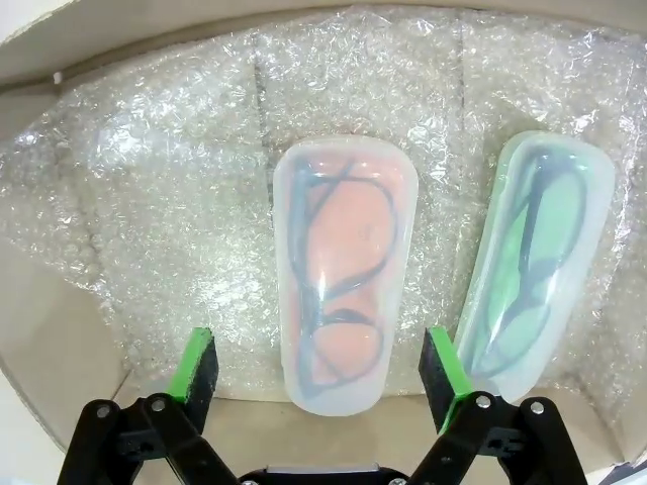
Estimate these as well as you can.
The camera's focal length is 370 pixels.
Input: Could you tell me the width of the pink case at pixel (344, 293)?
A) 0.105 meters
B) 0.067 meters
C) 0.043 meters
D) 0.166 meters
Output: B
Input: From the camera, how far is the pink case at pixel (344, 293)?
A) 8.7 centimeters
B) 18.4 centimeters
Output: B
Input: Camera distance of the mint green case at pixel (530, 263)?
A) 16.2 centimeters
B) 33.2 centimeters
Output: A
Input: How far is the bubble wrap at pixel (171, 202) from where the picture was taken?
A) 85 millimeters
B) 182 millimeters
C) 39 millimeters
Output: B
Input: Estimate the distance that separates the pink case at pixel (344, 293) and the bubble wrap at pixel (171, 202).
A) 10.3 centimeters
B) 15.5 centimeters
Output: A
